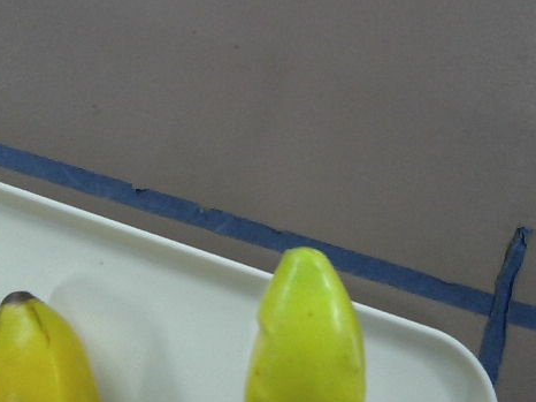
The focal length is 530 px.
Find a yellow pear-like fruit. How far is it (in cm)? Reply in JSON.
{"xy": [304, 391], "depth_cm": 12.9}
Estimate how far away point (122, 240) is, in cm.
23.6
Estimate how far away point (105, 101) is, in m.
0.250
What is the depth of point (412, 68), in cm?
24.9
